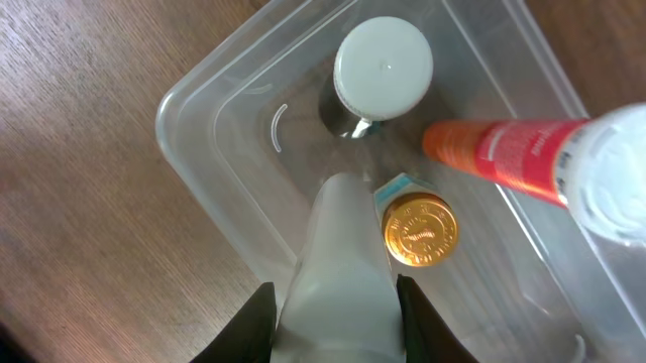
**what depth is the orange bottle located at (505, 151) at**
0.118m

**Ranking the container located at (167, 105) and the round white cap located at (384, 65) by distance from the camera, which comes out farther?**
the container

**distance from the round white cap located at (384, 65) to the orange bottle located at (505, 151)?**
0.057m

